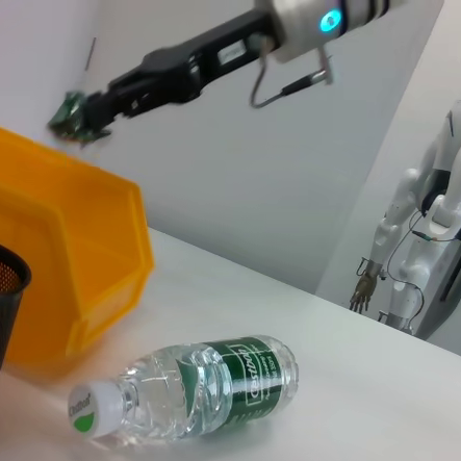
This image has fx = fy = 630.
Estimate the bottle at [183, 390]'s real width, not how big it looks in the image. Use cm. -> 5.7 centimeters
